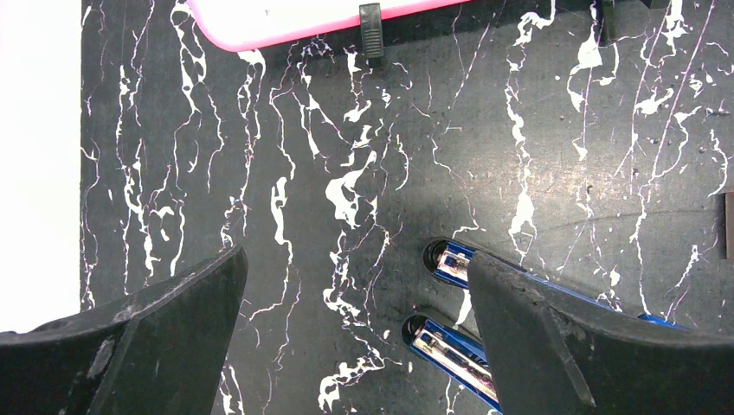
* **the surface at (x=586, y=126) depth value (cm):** 23.8
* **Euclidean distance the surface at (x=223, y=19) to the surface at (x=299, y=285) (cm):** 19.6
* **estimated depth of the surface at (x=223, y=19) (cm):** 24.8
